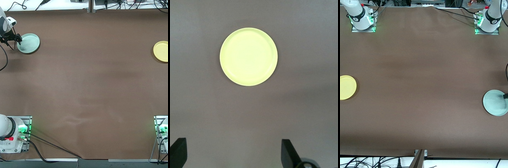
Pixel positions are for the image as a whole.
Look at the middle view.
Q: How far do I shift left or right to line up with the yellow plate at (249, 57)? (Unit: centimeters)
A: 2.4 to the right
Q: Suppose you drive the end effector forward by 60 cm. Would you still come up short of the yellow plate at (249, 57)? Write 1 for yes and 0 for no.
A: 0
